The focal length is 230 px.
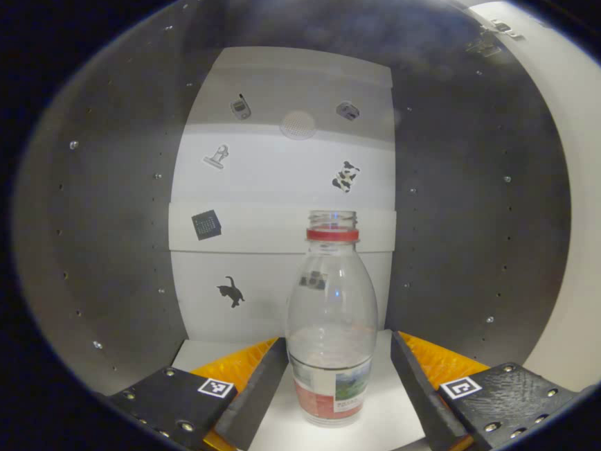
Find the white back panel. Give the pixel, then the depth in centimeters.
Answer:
(285,183), 32.2 centimeters

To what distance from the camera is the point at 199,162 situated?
305mm

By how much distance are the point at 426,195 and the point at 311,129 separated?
0.701 feet

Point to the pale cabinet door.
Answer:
(596, 217)

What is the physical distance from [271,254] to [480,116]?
34.3 cm

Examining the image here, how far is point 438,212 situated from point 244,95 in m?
0.374

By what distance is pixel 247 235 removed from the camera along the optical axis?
1.014ft

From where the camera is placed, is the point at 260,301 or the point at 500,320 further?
the point at 260,301

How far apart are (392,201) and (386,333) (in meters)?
0.265

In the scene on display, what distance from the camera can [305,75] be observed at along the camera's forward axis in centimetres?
33.0

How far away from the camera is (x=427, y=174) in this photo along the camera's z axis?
262mm

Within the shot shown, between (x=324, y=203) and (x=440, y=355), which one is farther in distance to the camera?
(x=324, y=203)

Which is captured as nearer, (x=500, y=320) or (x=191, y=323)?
(x=500, y=320)

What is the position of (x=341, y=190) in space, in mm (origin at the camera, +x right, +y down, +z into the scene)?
(61, -61, 332)

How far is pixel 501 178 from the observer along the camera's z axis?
0.142m

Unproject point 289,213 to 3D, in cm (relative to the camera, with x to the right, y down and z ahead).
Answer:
(-1.6, -2.0, 31.9)

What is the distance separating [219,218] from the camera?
30.6 cm

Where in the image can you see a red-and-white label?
(318,392)

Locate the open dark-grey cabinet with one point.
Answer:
(104, 204)

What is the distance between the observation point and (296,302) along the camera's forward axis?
128mm

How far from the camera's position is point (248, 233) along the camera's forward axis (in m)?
0.309

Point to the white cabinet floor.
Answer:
[376,418]
